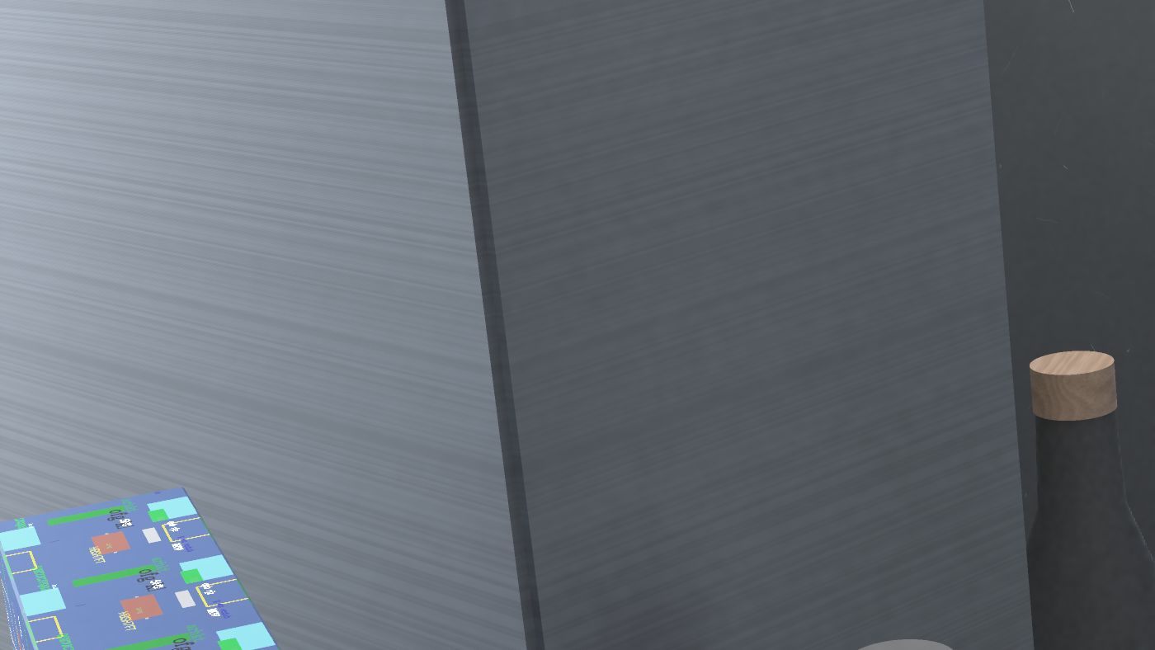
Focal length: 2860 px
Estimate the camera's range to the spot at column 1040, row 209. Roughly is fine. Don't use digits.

fifty-seven inches

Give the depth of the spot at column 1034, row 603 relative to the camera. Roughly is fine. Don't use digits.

forty-one inches

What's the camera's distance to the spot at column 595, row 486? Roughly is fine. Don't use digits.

thirty inches

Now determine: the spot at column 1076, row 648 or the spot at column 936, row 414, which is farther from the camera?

the spot at column 1076, row 648

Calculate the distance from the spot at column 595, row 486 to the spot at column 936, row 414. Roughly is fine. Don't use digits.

five inches

